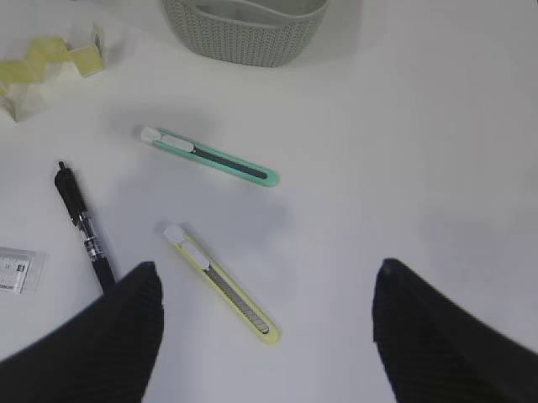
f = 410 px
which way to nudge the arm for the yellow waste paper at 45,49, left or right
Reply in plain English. In this image, the yellow waste paper sits on the gripper's left.
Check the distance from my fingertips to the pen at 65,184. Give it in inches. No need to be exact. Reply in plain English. The pen at 65,184 sits 11 inches from the gripper's fingertips.
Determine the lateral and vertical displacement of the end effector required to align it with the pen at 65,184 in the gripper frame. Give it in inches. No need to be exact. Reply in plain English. In the end effector's frame, pointing the fingers straight at the pen at 65,184 calls for a shift of 6 inches left and 3 inches down.
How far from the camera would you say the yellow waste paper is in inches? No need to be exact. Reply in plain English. Along the camera's viewing axis, the yellow waste paper is 15 inches out.
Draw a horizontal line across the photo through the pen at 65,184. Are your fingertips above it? No.
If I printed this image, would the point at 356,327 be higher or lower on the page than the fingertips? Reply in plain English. In the image, the point at 356,327 appears lower than the fingertips.
